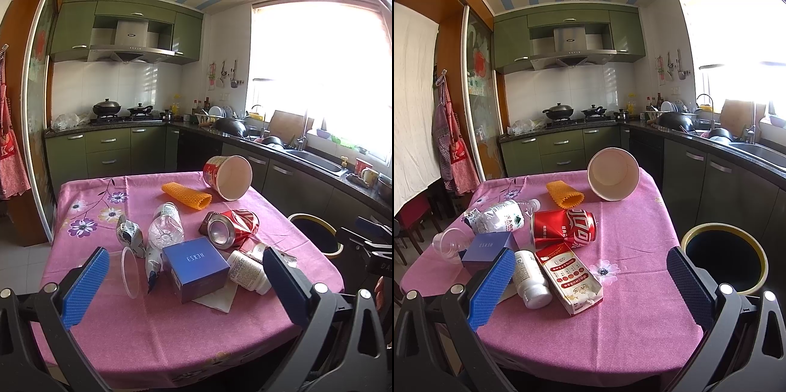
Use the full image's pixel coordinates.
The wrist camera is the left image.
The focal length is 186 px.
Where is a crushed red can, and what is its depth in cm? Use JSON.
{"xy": [232, 227], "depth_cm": 31.2}
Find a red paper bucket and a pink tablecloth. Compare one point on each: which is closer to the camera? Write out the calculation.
Red paper bucket: at (229, 176), depth ≈ 53.7 cm
Pink tablecloth: at (133, 331), depth ≈ 19.5 cm
Compare the depths: 19.5 < 53.7
Closer to the camera: pink tablecloth
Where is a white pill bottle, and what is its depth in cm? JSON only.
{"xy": [247, 271], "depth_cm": 25.9}
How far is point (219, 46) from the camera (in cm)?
161.5
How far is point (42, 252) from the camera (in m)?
1.067
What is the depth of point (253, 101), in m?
1.602
